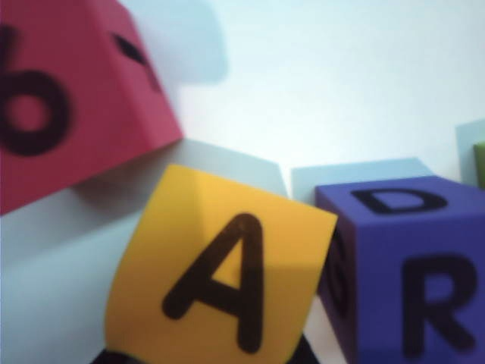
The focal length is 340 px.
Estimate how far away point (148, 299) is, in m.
0.078
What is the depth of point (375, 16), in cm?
12.9
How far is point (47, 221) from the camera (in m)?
0.140
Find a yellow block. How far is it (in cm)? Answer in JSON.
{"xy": [201, 214], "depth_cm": 8.6}
